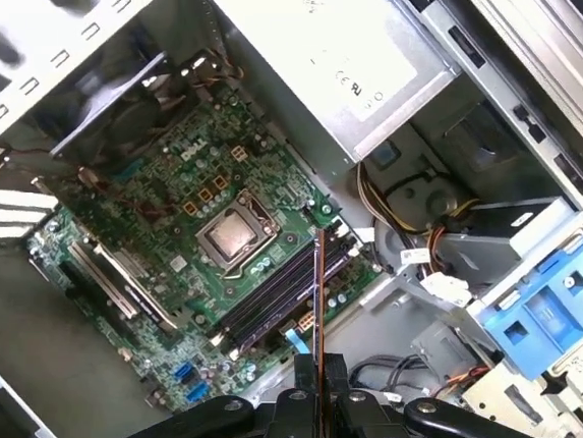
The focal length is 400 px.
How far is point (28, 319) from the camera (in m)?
0.32
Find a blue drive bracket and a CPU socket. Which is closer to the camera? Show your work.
Blue drive bracket: at (565, 299), depth ~ 22.3 cm
CPU socket: at (243, 228), depth ~ 37.1 cm
Depths: 22.3 < 37.1
Closer to the camera: blue drive bracket
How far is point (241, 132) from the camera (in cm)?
37.2
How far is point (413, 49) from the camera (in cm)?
22.8
